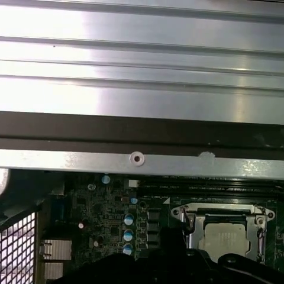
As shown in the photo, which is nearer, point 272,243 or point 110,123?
point 110,123

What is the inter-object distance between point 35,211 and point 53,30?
0.587ft

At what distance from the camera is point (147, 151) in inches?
3.04

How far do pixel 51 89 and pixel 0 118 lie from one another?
0.185 metres

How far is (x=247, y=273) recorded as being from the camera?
9.8 cm

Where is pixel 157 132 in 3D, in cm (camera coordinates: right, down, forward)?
(0.5, -0.3, 7.6)

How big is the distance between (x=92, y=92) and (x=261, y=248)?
232mm

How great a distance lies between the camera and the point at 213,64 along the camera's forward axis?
0.818 feet

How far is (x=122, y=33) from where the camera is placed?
246 mm

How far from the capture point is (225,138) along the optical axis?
2.95 inches

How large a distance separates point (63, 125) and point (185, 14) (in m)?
0.229

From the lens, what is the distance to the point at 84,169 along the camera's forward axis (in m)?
0.078

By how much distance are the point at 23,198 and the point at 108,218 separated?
0.113m

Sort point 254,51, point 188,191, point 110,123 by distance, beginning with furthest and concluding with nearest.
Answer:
1. point 254,51
2. point 188,191
3. point 110,123

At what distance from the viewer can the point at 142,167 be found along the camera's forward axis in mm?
77

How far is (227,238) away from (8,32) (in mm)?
299

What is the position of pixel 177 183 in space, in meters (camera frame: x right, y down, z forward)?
(0.035, 0.040, 0.224)

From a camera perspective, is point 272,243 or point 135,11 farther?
point 135,11

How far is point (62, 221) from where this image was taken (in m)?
0.225

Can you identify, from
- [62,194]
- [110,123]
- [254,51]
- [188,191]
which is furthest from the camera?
[254,51]

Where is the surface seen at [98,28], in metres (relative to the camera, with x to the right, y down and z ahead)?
(-0.044, -0.118, 0.247)

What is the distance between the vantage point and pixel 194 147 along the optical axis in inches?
3.02

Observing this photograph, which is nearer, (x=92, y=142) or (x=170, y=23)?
(x=92, y=142)
